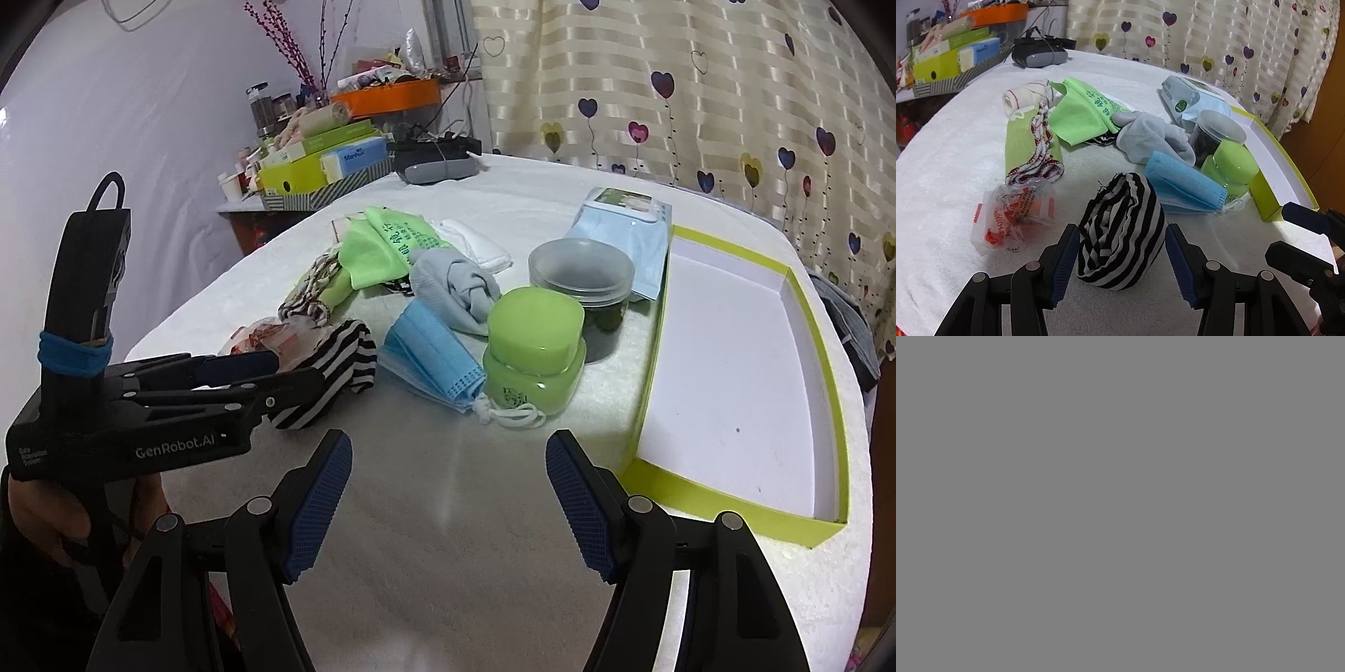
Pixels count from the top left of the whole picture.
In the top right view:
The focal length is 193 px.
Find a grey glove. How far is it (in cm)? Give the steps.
Position in the image: (1149, 141)
Endpoints: (1117, 137), (1188, 140)
Apparent size = sqrt((1188 - 1117)^2 + (140 - 137)^2) = 71 px
Physical size ≈ 7.7 cm
Depth = focal length * physical size / apparent size = 193 * 7.7 / 71 = 20.9 cm
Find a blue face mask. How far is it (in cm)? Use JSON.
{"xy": [1181, 185], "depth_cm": 16.5}
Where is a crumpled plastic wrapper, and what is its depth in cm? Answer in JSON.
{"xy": [1012, 213], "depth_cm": 11.8}
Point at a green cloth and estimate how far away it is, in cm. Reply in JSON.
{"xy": [1081, 113], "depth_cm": 19.0}
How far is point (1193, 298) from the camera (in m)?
0.06
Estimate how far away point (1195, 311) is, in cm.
11.7
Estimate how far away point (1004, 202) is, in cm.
12.3
